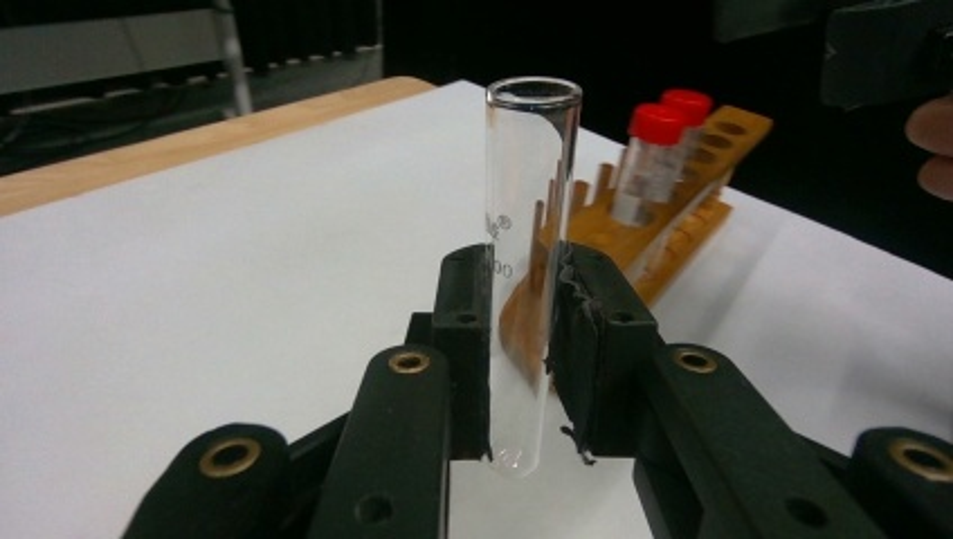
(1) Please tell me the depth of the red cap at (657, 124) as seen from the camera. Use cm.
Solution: About 19.8 cm.
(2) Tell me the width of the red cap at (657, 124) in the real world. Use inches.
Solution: About 0.8 in.
